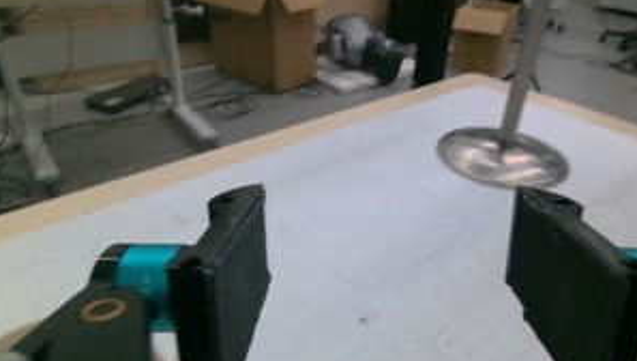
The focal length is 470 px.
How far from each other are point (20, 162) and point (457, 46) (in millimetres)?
2299

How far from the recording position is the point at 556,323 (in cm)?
7.9

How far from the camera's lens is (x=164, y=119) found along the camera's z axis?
2.132 meters

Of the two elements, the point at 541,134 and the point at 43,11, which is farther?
the point at 43,11

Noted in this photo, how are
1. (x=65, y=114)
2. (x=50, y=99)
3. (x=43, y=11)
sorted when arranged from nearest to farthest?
(x=43, y=11) → (x=65, y=114) → (x=50, y=99)

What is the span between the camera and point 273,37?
2.272 m

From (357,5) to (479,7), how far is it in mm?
860

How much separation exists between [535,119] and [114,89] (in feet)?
7.064

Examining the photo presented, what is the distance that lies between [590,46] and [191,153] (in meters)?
3.083

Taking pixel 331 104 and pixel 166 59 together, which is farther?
pixel 331 104

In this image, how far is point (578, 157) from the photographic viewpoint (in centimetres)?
53.6

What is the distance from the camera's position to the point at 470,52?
107.63 inches

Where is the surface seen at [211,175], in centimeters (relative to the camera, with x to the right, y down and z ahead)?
(-10.8, -0.5, 47.9)

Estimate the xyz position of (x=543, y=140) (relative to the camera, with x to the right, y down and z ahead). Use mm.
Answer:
(283, -50, 571)

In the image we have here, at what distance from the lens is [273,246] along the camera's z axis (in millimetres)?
386

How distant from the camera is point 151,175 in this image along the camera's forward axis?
1.564 ft

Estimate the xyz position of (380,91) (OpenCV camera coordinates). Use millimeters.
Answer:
(328, -464, 2440)

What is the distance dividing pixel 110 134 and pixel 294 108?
81.5 centimetres

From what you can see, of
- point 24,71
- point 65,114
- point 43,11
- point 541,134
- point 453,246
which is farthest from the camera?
point 65,114

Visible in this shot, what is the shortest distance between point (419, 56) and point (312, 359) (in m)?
1.415

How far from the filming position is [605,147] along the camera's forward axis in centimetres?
56.1

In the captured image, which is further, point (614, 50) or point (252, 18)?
point (614, 50)

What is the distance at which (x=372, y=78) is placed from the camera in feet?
8.301
